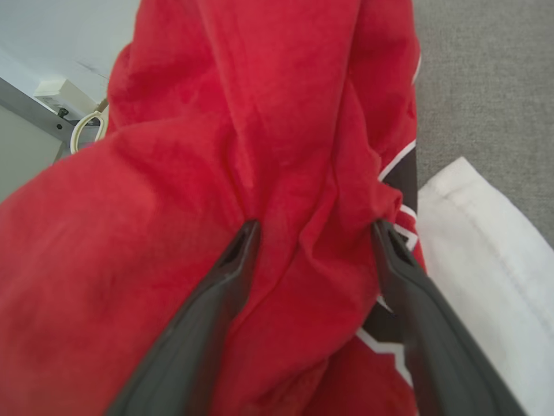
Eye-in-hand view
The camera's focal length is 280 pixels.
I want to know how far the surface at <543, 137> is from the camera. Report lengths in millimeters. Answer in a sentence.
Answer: The camera's distance to the surface at <543, 137> comes out to 103 mm.
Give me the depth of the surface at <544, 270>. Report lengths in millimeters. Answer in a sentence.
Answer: Seen from the camera, the surface at <544, 270> lies at a depth of 85 mm.
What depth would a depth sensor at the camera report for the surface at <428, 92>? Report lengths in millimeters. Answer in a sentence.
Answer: The picture puts the surface at <428, 92> at a depth of 132 mm.
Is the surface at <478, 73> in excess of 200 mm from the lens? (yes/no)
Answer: no
